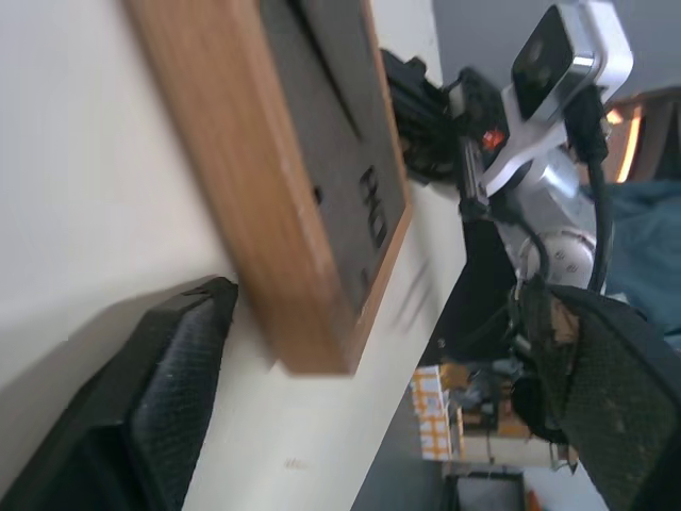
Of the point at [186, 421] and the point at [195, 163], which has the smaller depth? The point at [186, 421] is closest.
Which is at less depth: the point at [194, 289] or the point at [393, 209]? It's the point at [194, 289].
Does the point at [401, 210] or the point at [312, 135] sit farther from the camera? The point at [401, 210] is deeper.
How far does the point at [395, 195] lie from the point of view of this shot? 17.2 cm, roughly.
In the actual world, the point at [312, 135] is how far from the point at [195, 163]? Around 2.7 cm.
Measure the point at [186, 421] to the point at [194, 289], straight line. Roughly 2.9 cm in a straight line.
